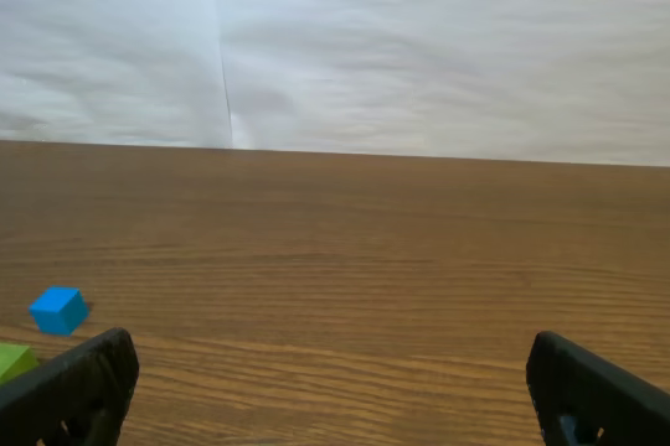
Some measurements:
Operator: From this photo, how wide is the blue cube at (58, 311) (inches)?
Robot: about 1.7 inches
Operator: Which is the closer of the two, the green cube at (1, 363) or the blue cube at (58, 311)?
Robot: the green cube
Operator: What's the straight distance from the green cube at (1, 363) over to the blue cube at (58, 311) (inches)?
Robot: about 2.1 inches
